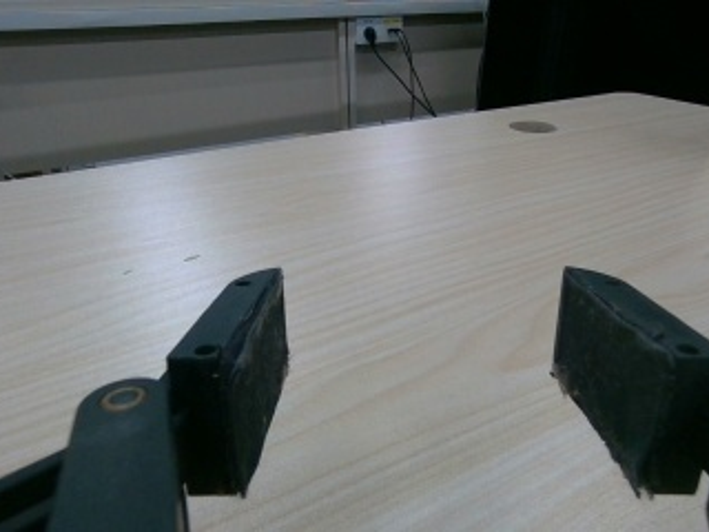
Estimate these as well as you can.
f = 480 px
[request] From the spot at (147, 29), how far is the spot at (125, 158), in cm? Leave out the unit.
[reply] 36.0
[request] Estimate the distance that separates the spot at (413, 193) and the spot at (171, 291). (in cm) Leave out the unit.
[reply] 17.6
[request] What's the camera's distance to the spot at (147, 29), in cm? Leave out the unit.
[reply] 131.0
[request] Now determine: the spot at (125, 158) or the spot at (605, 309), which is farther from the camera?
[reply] spot at (125, 158)
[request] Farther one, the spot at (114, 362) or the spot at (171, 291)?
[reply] spot at (171, 291)
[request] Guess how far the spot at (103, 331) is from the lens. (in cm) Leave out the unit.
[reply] 21.7
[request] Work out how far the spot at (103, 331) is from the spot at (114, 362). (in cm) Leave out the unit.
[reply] 2.5
